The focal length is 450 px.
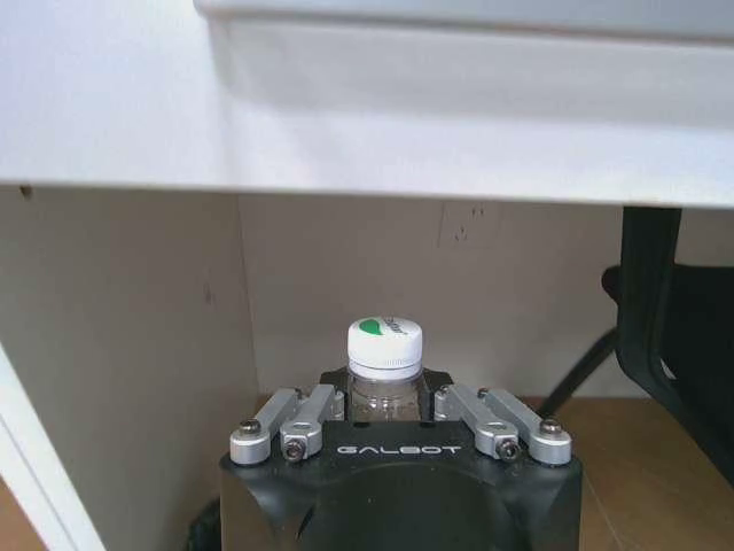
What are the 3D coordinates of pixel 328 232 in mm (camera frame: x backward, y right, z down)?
(-708, -52, -74)

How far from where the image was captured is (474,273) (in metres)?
0.755

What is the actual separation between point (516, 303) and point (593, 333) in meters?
0.174

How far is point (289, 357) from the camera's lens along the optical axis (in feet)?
2.697

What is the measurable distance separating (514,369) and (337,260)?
41.1 cm

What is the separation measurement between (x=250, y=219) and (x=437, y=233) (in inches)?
11.53

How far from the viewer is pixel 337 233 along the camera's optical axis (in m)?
0.708

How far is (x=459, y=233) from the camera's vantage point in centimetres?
71.8

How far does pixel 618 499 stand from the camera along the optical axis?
0.756 m

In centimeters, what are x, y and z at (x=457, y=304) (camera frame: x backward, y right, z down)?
(-78.2, 16.6, 4.4)

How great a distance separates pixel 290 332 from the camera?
79.4 centimetres

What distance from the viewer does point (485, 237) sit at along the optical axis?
2.376ft

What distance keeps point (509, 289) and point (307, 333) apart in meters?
0.359

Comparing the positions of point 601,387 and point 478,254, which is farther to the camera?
point 601,387

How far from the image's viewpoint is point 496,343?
82.9cm

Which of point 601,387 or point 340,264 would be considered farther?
point 601,387

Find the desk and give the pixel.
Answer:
[343,114]

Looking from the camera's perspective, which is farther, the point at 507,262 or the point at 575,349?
the point at 575,349
